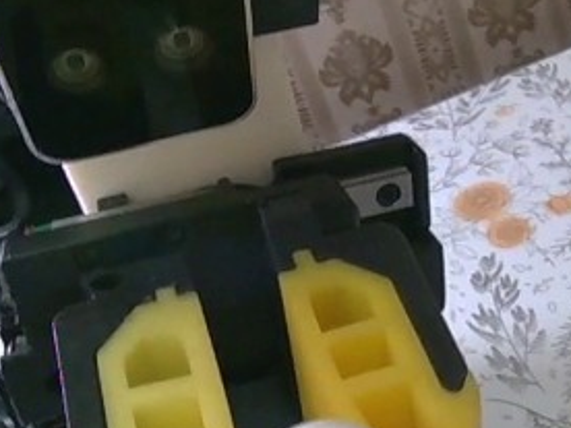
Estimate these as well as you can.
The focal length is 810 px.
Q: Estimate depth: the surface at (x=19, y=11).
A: Approximately 12.5 cm.
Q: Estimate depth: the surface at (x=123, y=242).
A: Approximately 16.5 cm.
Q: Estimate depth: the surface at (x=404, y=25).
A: Approximately 70.6 cm.
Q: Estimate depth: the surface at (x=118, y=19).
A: Approximately 13.0 cm.
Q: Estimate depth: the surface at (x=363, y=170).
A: Approximately 18.4 cm.
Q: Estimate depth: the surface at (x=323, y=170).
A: Approximately 18.4 cm.
